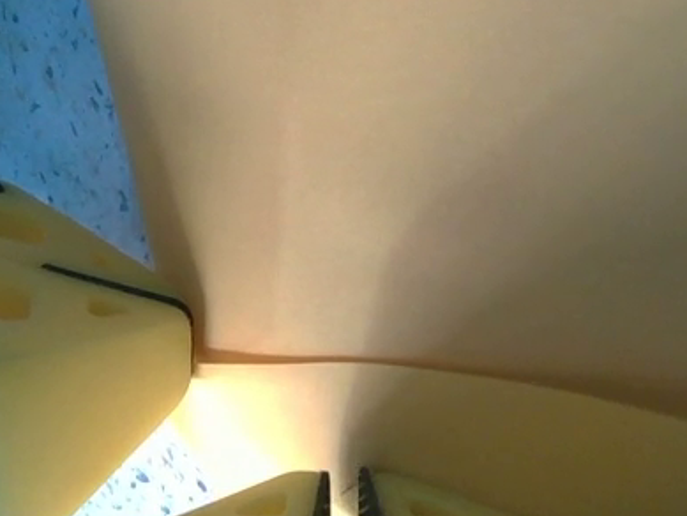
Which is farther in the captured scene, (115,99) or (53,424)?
(115,99)

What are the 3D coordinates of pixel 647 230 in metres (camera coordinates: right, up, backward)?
(0.027, 0.002, -0.061)

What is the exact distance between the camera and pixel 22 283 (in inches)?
3.31

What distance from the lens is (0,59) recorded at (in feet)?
0.405

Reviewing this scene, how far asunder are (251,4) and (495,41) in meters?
0.032

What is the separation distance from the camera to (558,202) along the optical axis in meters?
0.065

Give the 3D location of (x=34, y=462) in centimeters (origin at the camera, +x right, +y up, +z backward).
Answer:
(-3.5, -2.3, -7.9)

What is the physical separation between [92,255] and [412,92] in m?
0.055

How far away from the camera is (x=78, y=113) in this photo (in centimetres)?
11.3

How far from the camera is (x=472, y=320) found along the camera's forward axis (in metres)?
0.075

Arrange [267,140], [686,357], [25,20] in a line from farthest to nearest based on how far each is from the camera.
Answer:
[25,20]
[267,140]
[686,357]

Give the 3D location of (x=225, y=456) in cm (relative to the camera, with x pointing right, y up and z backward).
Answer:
(-2.0, -3.3, -11.5)

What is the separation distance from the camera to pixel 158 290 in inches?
3.95

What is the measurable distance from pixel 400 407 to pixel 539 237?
3.0 centimetres

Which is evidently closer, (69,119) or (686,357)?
(686,357)

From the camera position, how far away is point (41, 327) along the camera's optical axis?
7.9 centimetres

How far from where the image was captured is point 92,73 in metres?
0.107

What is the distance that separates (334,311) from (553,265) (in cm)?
3.1

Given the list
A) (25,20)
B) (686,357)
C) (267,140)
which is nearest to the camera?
(686,357)

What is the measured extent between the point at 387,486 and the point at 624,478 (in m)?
0.027

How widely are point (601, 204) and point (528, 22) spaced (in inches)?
0.70

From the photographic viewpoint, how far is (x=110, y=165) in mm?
111

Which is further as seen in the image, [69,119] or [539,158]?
[69,119]
